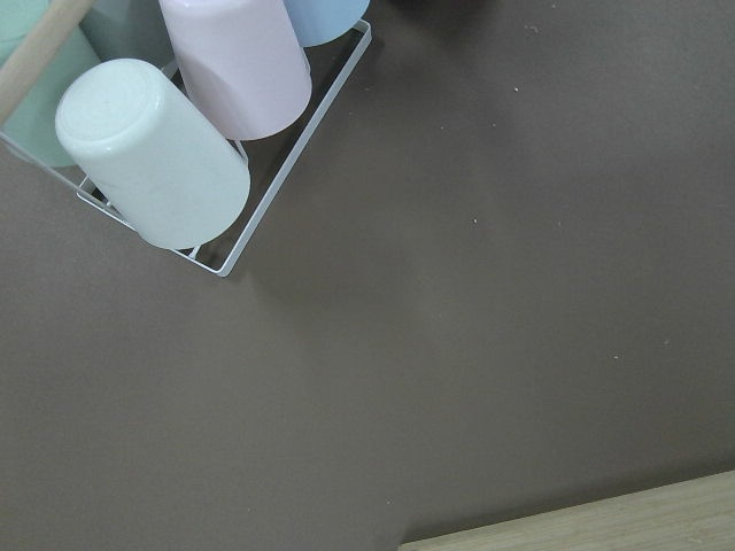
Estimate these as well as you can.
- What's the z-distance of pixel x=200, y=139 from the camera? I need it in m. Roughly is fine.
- Pixel x=200, y=139 lies at roughly 0.27 m from the camera.
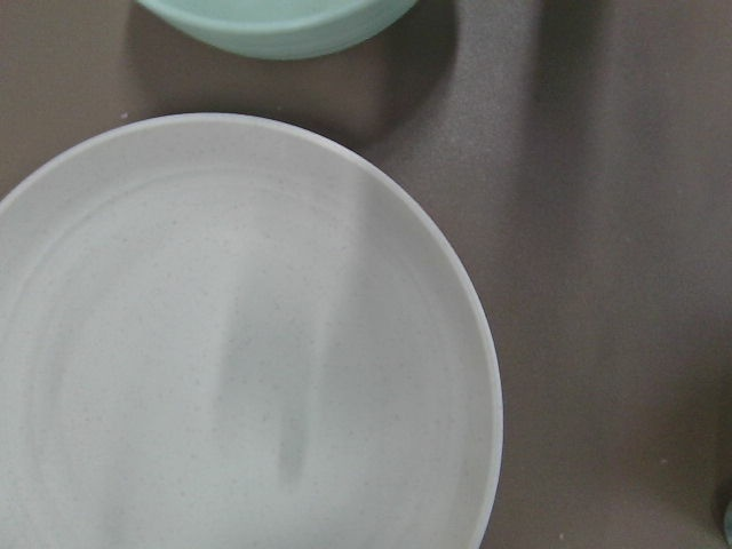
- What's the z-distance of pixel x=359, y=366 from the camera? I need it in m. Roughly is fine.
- Pixel x=359, y=366 lies at roughly 0.19 m from the camera.
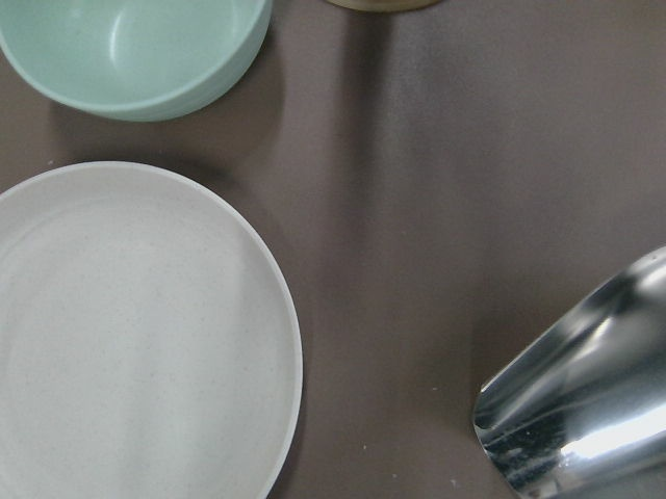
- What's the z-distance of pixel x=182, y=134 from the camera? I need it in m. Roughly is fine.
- Pixel x=182, y=134 lies at roughly 0.27 m from the camera.
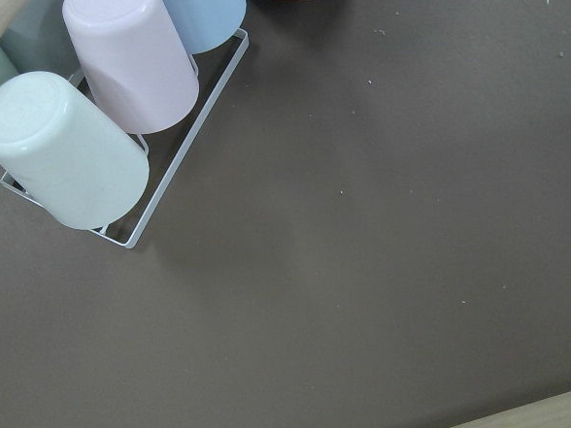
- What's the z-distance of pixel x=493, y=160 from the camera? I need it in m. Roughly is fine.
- Pixel x=493, y=160 lies at roughly 0.40 m from the camera.
